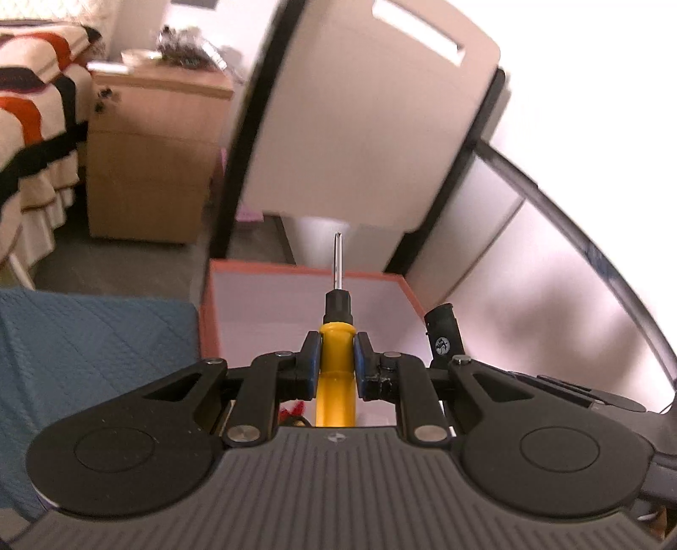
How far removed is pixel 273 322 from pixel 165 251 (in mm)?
740

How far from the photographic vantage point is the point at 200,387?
75 millimetres

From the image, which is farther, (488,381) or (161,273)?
(161,273)

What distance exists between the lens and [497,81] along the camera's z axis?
0.373 meters

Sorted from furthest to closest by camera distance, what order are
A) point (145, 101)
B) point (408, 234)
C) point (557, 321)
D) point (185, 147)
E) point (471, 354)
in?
point (185, 147), point (145, 101), point (408, 234), point (471, 354), point (557, 321)

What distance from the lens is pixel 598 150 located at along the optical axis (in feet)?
0.959

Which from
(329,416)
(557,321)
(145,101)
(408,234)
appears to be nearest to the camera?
(329,416)

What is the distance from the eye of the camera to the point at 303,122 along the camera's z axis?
32.5cm

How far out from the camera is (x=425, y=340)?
17.80 inches

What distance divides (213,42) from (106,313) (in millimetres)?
1067

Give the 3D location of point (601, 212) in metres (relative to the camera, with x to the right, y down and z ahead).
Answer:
(0.333, -0.069, 0.295)

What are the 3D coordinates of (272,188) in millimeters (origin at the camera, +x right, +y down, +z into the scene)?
(-80, -93, 365)

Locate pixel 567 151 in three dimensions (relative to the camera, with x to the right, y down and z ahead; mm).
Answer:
(316, -161, 335)

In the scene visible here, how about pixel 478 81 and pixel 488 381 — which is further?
pixel 478 81

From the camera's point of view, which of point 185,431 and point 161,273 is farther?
point 161,273

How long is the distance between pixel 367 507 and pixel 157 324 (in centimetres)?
43.4

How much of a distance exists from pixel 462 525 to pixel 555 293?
1.342 ft

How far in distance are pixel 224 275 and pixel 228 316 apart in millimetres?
86

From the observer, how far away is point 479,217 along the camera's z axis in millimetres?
454

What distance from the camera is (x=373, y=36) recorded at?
0.282m

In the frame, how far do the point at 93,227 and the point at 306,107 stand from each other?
94.0 centimetres

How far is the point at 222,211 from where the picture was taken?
347 millimetres

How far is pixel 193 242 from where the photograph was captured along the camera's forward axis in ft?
3.420
